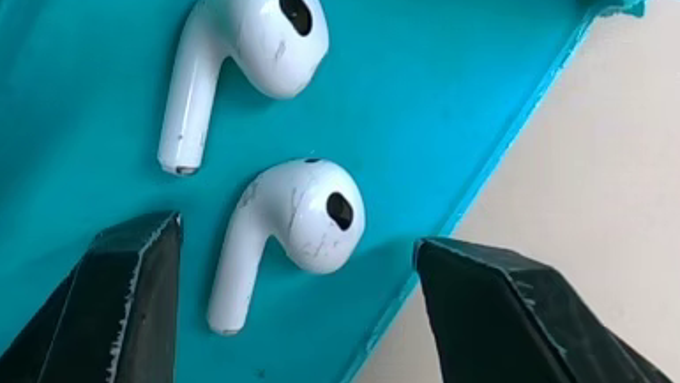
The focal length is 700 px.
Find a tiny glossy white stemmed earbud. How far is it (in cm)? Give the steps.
Position in the image: (285, 232)
Edge pixels: (215, 273), (358, 185)
Span in the image = √((358 - 215)² + (273 - 185)²) = 168 px
Real span ≈ 2.4 cm
Depth = focal length × real span / span in the image = 700 × 2.4 / 168 = 10.0 cm
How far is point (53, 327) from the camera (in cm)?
7.0
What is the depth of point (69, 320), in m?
0.07
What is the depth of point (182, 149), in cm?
9.0
